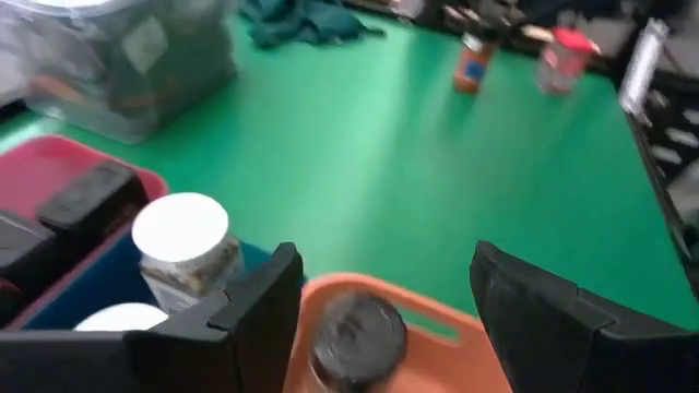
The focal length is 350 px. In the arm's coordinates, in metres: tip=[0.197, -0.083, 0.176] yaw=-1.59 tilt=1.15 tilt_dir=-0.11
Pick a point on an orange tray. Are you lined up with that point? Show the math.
Orange tray: at (448, 366)
Going straight down, the gripper lands at: (345, 349)
Gap right in the image ≈ 0.081 m
Gap up in the image ≈ 0.024 m, after correcting for the viewing angle (in raw pixels, the point is below the landing spot)
Image right, in the arm's axes = (cos(yaw), sin(yaw)) = (cos(-1.59), sin(-1.59)) = (-0.019, -1.000)
Image up, in the arm's axes = (-sin(yaw), cos(yaw)) = (1.000, -0.019)
Move = gap right · image right + gap up · image up = 0.081 · (-0.019, -1.000) + 0.024 · (1.000, -0.019) = (0.022, -0.081) m
Goal = tip + move = (0.197, -0.083) + (0.022, -0.081) = (0.219, -0.164) m
Distance to move = √(0.022² + (-0.081)²) = 0.084 m
Lined up (within 0.02 m)? 0.084 ≥ 0.02, so no
